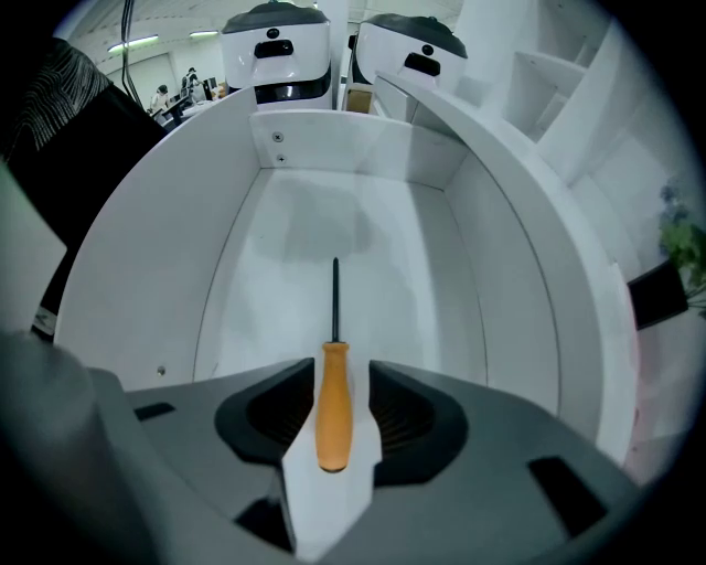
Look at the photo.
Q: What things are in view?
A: A screwdriver, a white drawer-like container, dark gripper jaws, two white machines, shelves and a green plant.
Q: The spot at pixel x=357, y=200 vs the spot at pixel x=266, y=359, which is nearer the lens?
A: The spot at pixel x=266, y=359
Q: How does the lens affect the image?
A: Fisheye distortion with dark corners
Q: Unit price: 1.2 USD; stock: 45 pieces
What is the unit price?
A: 1.2 USD
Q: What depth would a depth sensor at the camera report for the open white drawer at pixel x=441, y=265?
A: 17.1 cm
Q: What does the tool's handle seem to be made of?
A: Plastic or wood
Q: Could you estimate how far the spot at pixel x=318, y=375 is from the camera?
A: 12.7 cm
